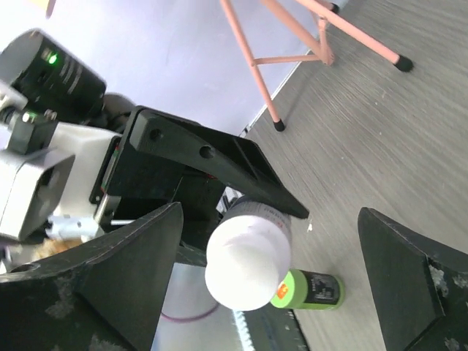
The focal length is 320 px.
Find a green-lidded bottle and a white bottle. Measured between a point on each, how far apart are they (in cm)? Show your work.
Green-lidded bottle: at (309, 290), depth ~ 39.8 cm
White bottle: at (249, 244), depth ~ 16.4 cm
Gap in the image plane ~ 12.3 cm
Depth gap = 39.8 - 16.4 = 23.4 cm
Distance = sqrt(gap in the image plane**2 + depth gap**2) = sqrt(12.3**2 + 23.4**2) = 26.4 cm
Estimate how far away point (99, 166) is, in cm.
19.7
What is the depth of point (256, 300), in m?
0.166
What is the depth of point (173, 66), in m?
0.688
